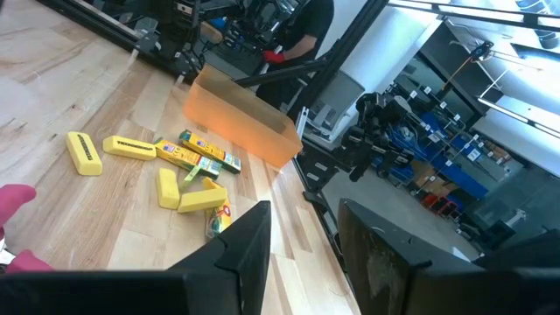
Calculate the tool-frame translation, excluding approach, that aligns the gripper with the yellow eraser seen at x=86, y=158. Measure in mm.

Left 219 millimeters, down 45 millimeters.

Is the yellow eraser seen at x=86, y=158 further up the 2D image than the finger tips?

Yes.

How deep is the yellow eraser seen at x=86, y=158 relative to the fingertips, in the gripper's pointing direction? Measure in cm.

18.4 centimeters.

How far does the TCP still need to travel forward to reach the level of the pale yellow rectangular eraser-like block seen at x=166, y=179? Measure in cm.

22.4 centimeters.

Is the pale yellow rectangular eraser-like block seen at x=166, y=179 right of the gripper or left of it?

Left.

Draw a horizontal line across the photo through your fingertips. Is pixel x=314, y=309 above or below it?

Below.

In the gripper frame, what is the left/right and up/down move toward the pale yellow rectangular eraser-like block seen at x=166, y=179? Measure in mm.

Left 154 millimeters, down 87 millimeters.

